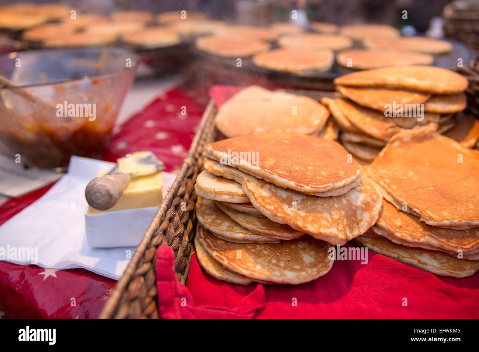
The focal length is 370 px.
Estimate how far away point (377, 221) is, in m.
0.321
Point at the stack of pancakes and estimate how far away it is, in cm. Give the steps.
Position in the image: (278, 207)
Edge pixels: (198, 227), (373, 184)
Span in the image = √((373 - 198)² + (227 - 184)²) = 180 px
True span ≈ 15.2 cm
Depth = focal length × true span / span in the image = 370 × 15.2 / 180 = 31.2 cm
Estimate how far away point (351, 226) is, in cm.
30.1
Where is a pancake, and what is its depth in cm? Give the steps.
Position in the image: (309, 208)
Edge pixels: (206, 169), (374, 222)
Span in the image = √((374 - 206)² + (222 - 169)²) = 176 px
True span ≈ 14.4 cm
Depth = focal length × true span / span in the image = 370 × 14.4 / 176 = 30.3 cm
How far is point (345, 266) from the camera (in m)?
0.321
